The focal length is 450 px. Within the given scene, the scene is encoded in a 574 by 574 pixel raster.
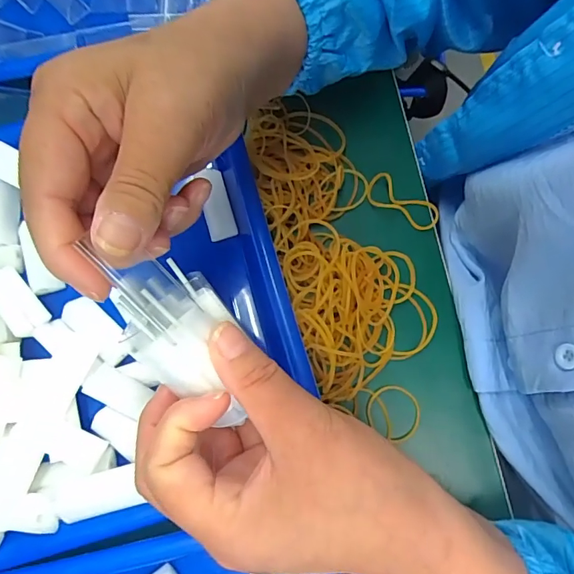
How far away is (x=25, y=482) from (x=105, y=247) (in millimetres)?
163

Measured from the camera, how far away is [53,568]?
0.756 ft

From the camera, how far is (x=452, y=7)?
11.09 inches

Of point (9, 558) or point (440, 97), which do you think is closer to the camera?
point (9, 558)

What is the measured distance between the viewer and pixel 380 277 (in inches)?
11.21

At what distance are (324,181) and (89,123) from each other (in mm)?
165

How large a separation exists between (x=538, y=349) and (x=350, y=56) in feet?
0.635

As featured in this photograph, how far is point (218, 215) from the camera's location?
28.8cm

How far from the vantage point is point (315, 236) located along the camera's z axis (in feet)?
0.962

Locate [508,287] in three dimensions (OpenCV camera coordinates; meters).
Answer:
(0.120, 0.000, 0.242)

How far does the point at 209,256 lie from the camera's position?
291mm

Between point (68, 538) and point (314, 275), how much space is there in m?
0.192

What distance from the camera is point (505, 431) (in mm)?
269

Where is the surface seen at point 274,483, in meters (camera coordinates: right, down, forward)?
(-0.005, 0.073, 0.167)

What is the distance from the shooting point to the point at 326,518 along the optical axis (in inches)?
6.41

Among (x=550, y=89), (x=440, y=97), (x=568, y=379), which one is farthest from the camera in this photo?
(x=440, y=97)

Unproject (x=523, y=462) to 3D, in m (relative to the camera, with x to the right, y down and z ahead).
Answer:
(0.140, 0.104, 0.264)

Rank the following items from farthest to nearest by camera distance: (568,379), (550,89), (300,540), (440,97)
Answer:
(440,97), (568,379), (550,89), (300,540)

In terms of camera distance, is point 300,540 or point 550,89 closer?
point 300,540

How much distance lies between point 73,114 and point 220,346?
0.331 ft

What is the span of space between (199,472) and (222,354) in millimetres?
46

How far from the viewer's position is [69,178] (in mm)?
162

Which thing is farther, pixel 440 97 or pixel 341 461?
pixel 440 97
